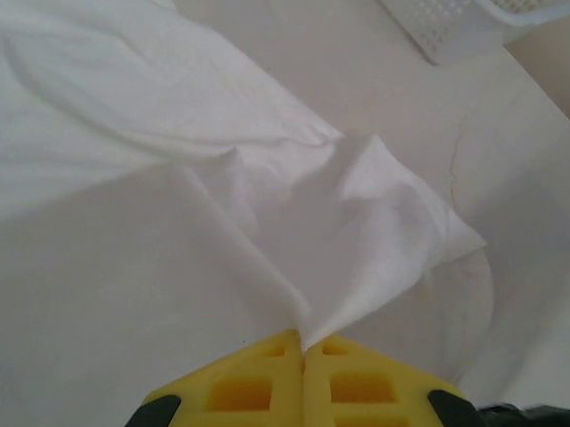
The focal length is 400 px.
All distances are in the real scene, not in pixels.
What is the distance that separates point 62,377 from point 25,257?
0.073 meters

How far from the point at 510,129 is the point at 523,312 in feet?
0.767

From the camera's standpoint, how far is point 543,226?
0.410 meters

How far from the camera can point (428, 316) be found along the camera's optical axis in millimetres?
311

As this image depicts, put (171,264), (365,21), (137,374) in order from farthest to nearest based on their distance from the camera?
(365,21) → (171,264) → (137,374)

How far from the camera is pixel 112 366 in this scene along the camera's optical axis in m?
0.229

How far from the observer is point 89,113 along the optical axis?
0.958 ft

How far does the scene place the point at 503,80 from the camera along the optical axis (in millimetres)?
513

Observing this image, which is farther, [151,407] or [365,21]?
[365,21]

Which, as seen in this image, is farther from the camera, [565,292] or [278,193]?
[565,292]

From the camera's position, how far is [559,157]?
479mm

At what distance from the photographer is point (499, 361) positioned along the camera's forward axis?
1.033 feet

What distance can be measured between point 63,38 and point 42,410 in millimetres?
264

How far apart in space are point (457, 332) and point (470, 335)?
1.3cm

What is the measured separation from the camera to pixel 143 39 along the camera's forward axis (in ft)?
1.069

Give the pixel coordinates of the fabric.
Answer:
(347,224)

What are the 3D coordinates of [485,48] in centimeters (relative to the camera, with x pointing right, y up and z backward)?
(25.7, 21.2, -49.3)

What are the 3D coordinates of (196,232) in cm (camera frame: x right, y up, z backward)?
(-6.1, -1.3, -28.0)

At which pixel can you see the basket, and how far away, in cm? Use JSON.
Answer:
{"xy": [479, 1], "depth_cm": 36.5}
